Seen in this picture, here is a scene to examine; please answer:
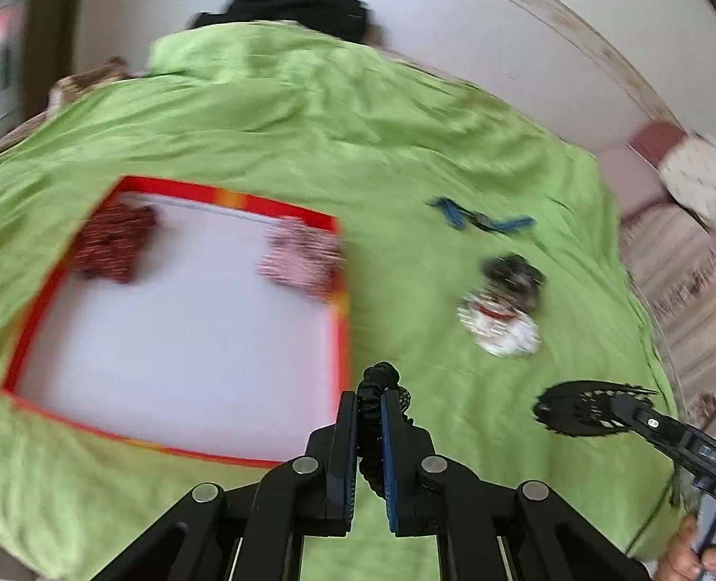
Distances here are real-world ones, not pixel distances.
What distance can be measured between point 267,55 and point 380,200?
39.4 centimetres

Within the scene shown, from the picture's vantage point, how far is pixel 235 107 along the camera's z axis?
0.45 meters

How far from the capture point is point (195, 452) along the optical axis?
0.17m

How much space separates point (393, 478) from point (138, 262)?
291 mm

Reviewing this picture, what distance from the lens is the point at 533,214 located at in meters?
0.59

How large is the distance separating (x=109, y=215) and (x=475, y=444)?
1.323ft

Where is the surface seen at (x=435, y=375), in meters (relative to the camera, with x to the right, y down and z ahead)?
(0.074, 0.081, 0.300)

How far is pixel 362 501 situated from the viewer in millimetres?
196

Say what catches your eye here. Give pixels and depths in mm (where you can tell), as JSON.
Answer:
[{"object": "pillow", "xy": [712, 179]}, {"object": "striped pink bedcover", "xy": [700, 279]}, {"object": "red-rimmed white tray", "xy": [338, 301], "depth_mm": 281}, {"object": "black beaded bracelet", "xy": [381, 380]}, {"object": "green sheet", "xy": [319, 121], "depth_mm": 533}]

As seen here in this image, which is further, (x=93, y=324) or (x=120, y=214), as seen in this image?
(x=120, y=214)

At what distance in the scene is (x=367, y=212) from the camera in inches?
16.93

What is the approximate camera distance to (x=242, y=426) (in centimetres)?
20.3

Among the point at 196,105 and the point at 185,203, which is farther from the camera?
the point at 196,105

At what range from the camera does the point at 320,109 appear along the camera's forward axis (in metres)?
0.52

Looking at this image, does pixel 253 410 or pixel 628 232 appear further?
pixel 628 232

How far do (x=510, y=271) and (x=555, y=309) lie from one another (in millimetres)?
136

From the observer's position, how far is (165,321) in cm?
23.0

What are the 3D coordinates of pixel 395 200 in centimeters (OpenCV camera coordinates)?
(5.4, -13.4, 47.3)
